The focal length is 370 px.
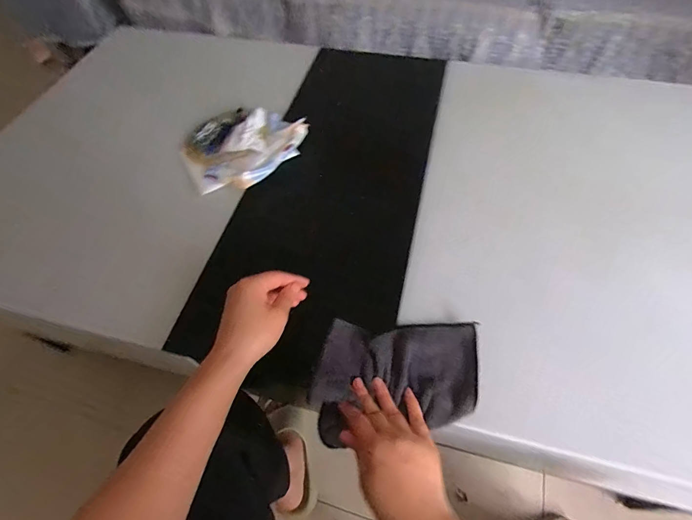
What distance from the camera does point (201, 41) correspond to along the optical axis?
109.1 cm

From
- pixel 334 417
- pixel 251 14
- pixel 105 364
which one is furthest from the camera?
pixel 251 14

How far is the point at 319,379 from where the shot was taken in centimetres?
42.9

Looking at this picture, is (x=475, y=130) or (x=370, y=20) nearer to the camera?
(x=475, y=130)

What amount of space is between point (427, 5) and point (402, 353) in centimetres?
90.4

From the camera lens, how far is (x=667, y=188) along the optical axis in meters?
0.605

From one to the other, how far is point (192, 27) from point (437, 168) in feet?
3.247

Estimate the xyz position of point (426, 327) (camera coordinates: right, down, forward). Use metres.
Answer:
(0.101, 0.084, 0.459)

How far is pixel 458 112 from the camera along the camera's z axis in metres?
0.673

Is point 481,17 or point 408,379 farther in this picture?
point 481,17

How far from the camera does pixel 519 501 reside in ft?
2.303

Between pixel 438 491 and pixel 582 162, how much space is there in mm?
627

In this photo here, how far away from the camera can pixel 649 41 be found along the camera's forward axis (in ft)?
2.897

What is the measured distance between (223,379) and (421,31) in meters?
0.984

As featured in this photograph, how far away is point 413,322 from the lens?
478 mm

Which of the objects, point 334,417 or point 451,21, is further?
point 451,21

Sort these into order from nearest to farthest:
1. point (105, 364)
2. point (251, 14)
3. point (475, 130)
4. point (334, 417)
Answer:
1. point (334, 417)
2. point (105, 364)
3. point (475, 130)
4. point (251, 14)

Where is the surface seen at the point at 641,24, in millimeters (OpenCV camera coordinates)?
(692, -550, 862)

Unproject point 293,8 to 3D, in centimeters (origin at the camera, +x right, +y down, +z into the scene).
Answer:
(-14.2, -67.6, 99.2)

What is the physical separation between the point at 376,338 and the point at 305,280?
0.111 m

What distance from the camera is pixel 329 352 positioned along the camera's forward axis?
441 millimetres

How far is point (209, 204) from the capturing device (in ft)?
1.965

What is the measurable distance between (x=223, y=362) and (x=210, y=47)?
1108 mm
